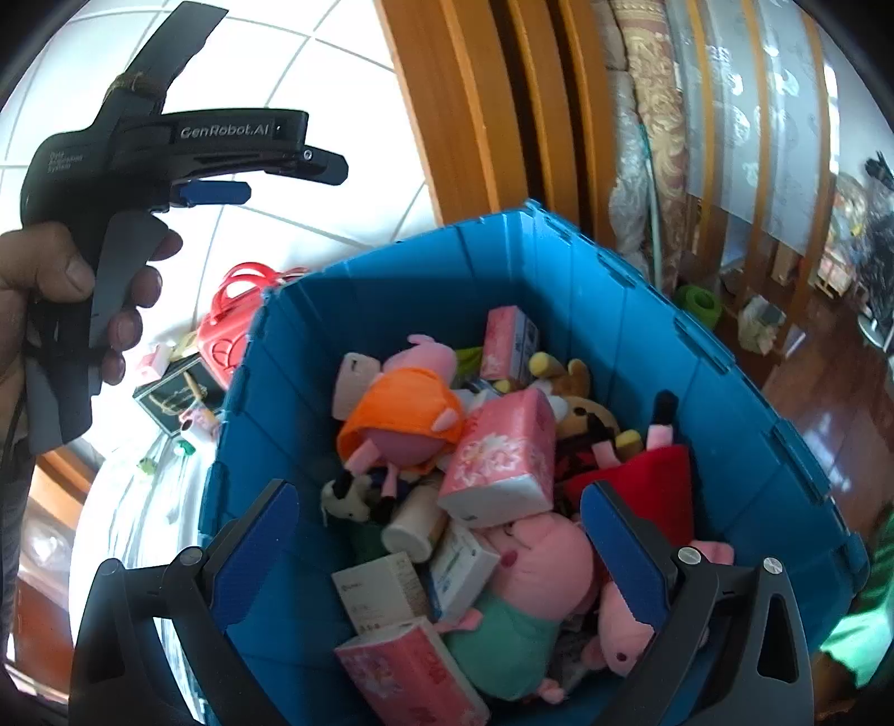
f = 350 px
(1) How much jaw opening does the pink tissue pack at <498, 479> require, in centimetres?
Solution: 8.6
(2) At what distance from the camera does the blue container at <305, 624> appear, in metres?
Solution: 0.218
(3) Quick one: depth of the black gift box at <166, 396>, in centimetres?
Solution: 66.3
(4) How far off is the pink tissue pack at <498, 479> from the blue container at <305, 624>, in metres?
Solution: 0.203
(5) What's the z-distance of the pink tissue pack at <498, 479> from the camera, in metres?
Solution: 0.242
